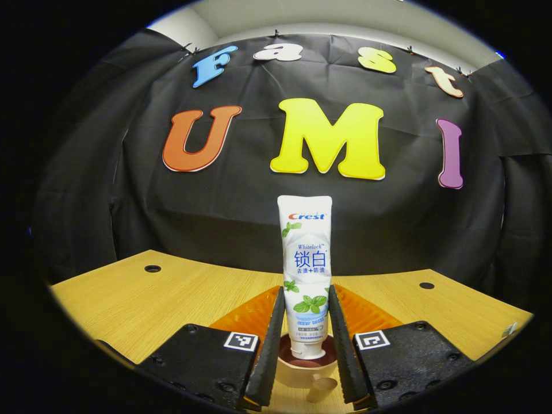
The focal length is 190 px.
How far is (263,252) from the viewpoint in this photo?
1.671 feet

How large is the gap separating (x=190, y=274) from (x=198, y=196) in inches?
10.05

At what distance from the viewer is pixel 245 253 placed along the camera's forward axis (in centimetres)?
51.3

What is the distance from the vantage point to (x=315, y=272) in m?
0.12

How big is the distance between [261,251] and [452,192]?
2.231 feet

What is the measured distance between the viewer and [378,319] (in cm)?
7.6

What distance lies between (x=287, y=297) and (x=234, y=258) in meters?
0.43

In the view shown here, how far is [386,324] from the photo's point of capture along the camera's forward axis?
0.07 meters

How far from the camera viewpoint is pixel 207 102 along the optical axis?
0.55 metres

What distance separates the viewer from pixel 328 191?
1.618 ft

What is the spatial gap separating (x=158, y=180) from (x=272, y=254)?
18.67 inches

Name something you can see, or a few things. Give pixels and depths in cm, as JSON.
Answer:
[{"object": "white plastic toothpaste tube", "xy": [305, 270], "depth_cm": 12.0}]

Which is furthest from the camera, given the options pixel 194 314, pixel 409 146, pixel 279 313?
pixel 409 146

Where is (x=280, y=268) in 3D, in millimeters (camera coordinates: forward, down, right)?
(505, 202, 9)

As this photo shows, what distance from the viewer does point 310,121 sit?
0.50 metres

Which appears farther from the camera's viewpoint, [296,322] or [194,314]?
[194,314]

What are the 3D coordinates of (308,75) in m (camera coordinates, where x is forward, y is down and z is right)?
(0.503, -0.553, 0.088)

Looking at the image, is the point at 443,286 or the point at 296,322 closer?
the point at 296,322
